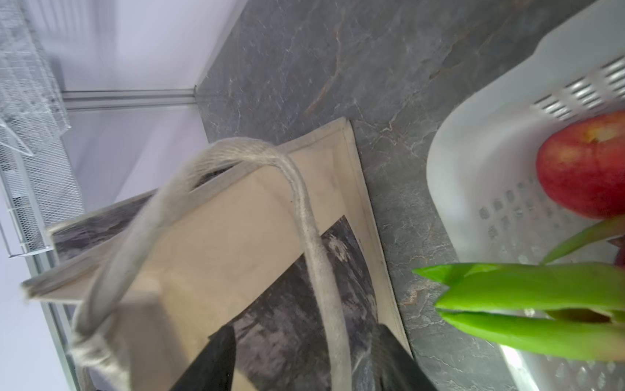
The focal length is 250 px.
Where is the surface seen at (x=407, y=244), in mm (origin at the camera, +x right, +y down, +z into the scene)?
(107, 52, 285)

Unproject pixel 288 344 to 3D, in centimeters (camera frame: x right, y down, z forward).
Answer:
(-1.7, 9.8, 17.2)

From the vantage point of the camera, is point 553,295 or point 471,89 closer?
point 553,295

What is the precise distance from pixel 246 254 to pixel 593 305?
0.188 metres

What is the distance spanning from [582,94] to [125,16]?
1.821 feet

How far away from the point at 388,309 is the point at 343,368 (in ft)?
0.623

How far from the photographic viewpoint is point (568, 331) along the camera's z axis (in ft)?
0.332

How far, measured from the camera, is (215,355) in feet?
0.239

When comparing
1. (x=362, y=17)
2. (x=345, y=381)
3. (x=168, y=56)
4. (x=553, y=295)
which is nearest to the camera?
(x=553, y=295)

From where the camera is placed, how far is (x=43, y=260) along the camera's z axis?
1.536 feet

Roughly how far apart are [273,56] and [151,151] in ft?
1.498

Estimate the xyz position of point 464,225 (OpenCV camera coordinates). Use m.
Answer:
(0.081, 0.015, 0.136)

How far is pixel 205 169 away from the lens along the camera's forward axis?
0.473 ft

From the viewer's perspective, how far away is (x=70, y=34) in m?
0.391

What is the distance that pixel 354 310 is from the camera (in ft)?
0.679

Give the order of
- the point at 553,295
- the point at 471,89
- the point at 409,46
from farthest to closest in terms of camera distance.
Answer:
the point at 409,46
the point at 471,89
the point at 553,295

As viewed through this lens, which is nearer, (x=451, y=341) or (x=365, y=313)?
(x=365, y=313)

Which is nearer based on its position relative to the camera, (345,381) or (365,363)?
(345,381)

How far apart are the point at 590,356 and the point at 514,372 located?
0.137 feet

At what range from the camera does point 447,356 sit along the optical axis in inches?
11.08

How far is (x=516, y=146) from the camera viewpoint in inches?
5.64

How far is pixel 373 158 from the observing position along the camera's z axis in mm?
290

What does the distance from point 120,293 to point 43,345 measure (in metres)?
0.615
